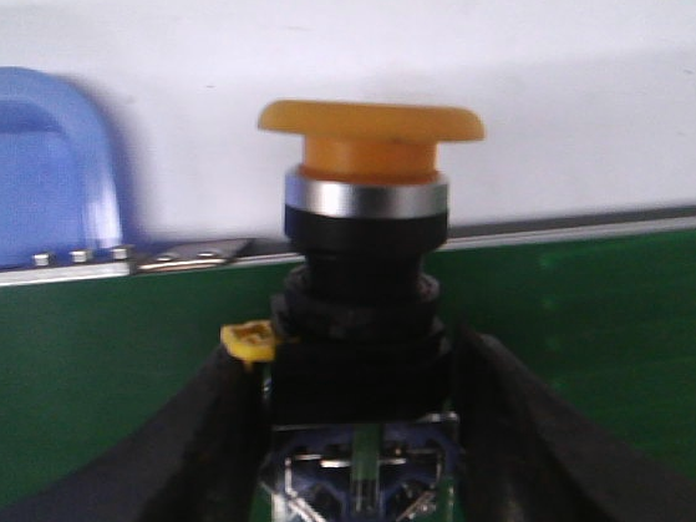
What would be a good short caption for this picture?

Orange-tipped gripper over a green surface

Which one's further back, the blue bin seen at (26, 171) or the spot seen at (371, 122)?

blue bin

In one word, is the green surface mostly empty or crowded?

Empty

Who is nearer to the camera, the point at (4, 465) or the point at (333, 186)?

point at (333, 186)

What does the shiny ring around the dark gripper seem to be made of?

Silvery metal

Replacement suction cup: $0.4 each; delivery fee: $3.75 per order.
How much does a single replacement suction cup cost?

A single replacement suction cup costs $0.4.

Of the two, the point at (26, 425) and the point at (431, 333), which one is farther back?

point at (26, 425)

